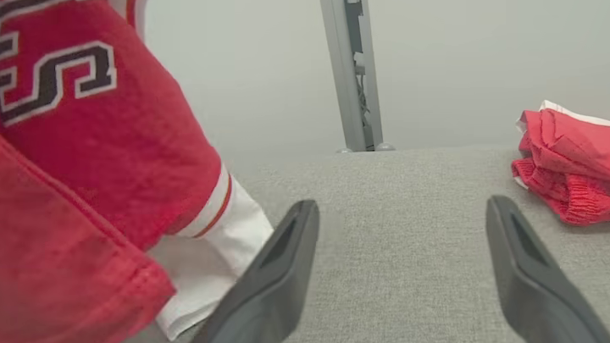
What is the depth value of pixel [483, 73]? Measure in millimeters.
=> About 643 mm.
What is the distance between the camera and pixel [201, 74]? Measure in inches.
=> 29.8 in.
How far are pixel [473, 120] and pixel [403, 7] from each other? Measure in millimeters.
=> Roughly 222 mm in a straight line.
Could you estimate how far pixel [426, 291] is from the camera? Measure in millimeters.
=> Its depth is about 238 mm.
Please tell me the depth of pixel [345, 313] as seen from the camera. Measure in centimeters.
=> Pixel [345, 313] sits about 23.9 cm away.
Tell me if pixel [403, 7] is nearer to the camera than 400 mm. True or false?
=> false
